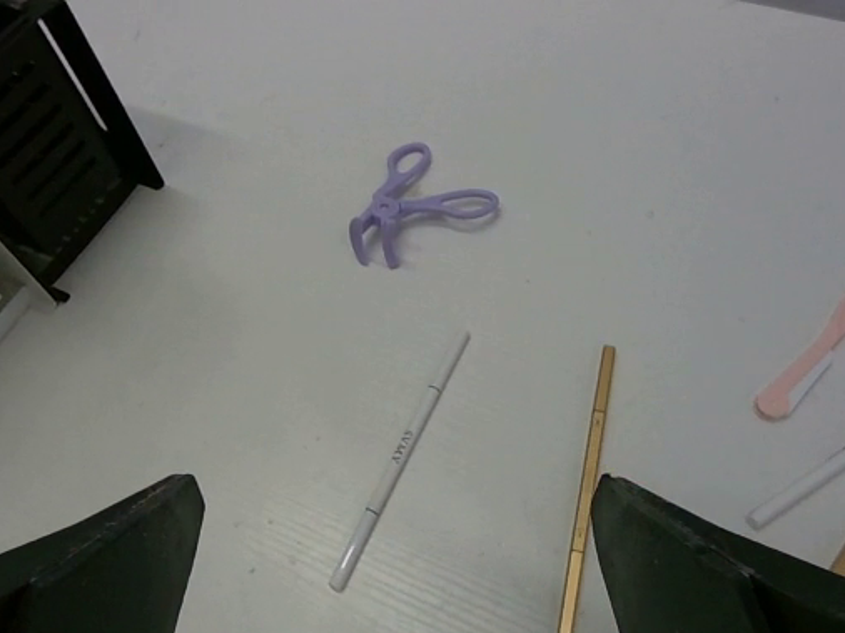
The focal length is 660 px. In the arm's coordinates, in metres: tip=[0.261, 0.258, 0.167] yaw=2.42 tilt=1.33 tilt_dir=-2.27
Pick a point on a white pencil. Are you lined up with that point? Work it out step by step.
White pencil: pixel (403, 456)
Going straight down, the gripper lands at: (433, 613)
Offset right in the picture ≈ -0.012 m
Offset up in the picture ≈ 0.076 m
Picture right, in the arm's axes = (cos(yaw), sin(yaw)) = (cos(2.42), sin(2.42)) = (-0.751, 0.661)
Picture up, in the arm's axes = (-sin(yaw), cos(yaw)) = (-0.661, -0.751)
Move = offset right × picture right + offset up × picture up = -0.012 × (-0.751, 0.661) + 0.076 × (-0.661, -0.751) = (-0.041, -0.065) m
Target = tip + move = (0.261, 0.258) + (-0.041, -0.065) = (0.220, 0.193) m
Length of the move = √((-0.041)² + (-0.065)²) = 0.077 m
Lined up (within 0.02 m)? 0.077 ≥ 0.02, so no
